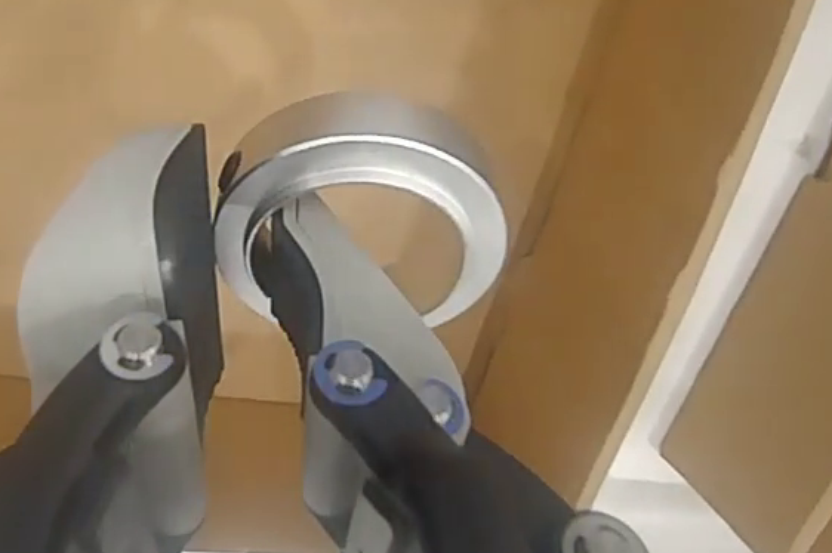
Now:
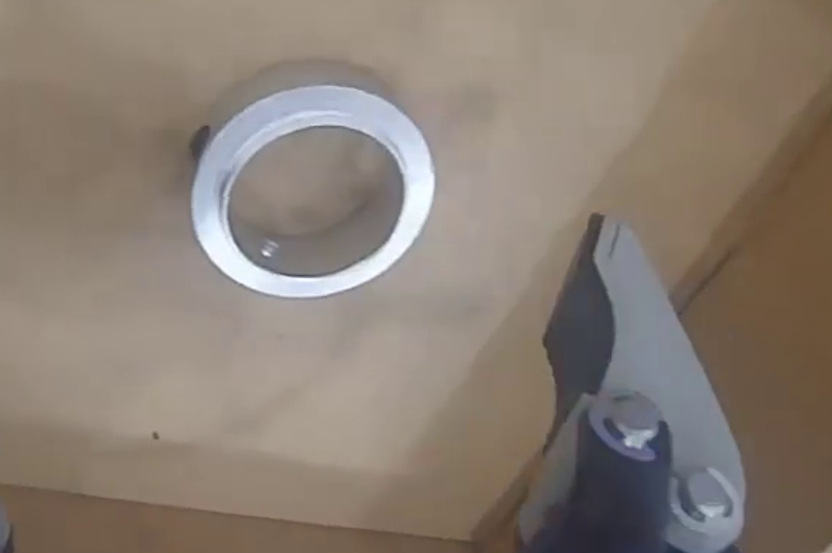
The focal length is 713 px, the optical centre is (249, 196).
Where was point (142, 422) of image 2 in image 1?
hidden
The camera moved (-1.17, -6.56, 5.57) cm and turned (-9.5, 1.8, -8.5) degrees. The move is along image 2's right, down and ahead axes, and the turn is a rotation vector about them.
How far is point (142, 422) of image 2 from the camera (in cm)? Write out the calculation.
Same point in image 1: hidden, so can't triangulate
Depth by eye ~ 18.6 cm
